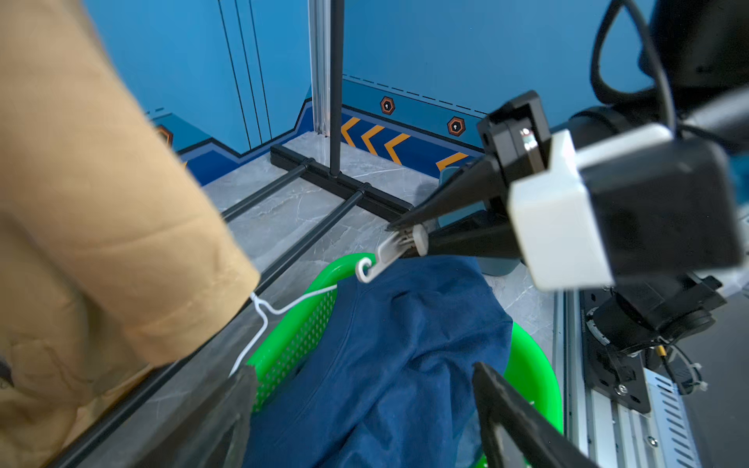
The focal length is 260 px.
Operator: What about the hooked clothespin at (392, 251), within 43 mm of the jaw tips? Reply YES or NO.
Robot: NO
